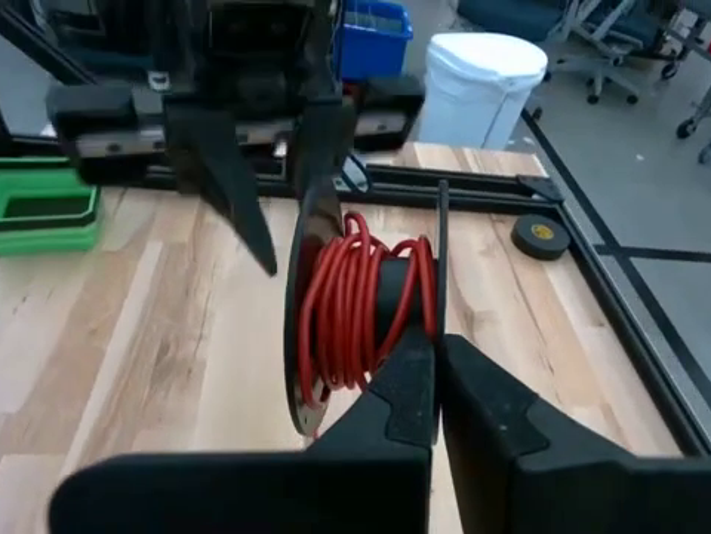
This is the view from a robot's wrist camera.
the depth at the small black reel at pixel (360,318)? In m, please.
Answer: It's about 0.121 m away.
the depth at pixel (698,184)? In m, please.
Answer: It's about 2.504 m away.
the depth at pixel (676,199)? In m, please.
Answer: It's about 2.362 m away.
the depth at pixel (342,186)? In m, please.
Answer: It's about 0.647 m away.
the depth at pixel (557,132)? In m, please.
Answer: It's about 2.749 m away.
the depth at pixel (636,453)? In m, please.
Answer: It's about 0.429 m away.
